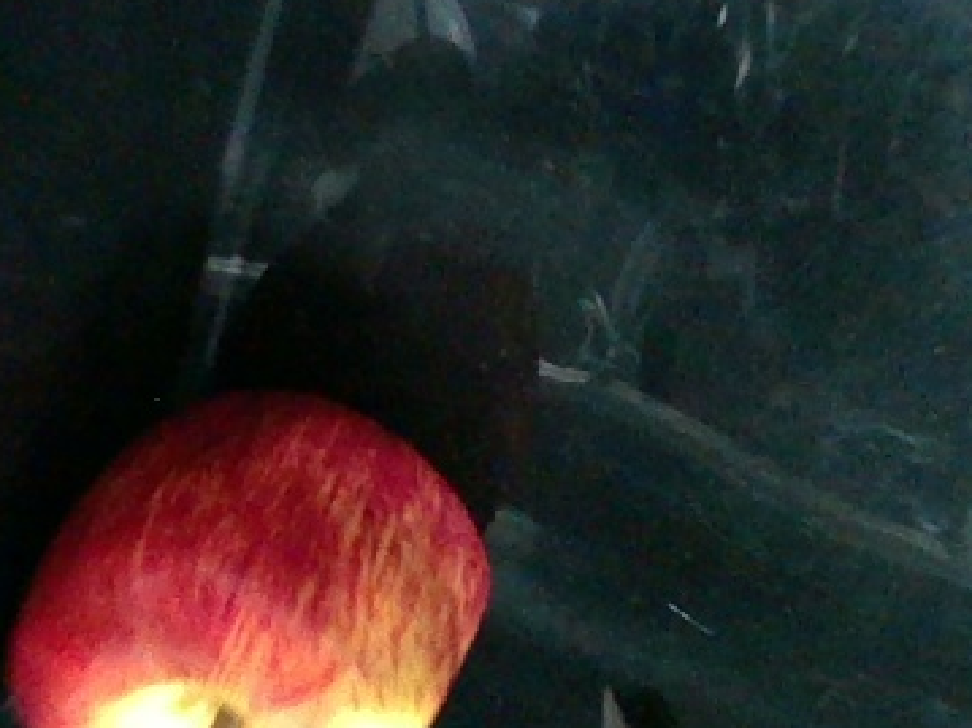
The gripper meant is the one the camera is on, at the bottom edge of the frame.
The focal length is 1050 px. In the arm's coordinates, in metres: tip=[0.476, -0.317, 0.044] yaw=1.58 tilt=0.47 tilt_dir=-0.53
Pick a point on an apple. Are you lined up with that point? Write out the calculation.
Apple: pixel (253, 629)
Going straight down, the gripper lands at: (302, 714)
Offset right in the picture ≈ -0.004 m
Offset up in the picture ≈ 0.022 m
Picture right, in the arm's axes = (cos(yaw), sin(yaw)) = (cos(1.58), sin(1.58)) = (-0.009, 1.000)
Picture up, in the arm's axes = (-sin(yaw), cos(yaw)) = (-1.000, -0.009)
Move = offset right × picture right + offset up × picture up = -0.004 × (-0.009, 1.000) + 0.022 × (-1.000, -0.009) = (-0.022, -0.004) m
Target = tip + move = (0.476, -0.317) + (-0.022, -0.004) = (0.454, -0.321) m
Length of the move = √((-0.022)² + (-0.004)²) = 0.022 m
Lined up (within 0.02 m)? 0.022 ≥ 0.02, so no
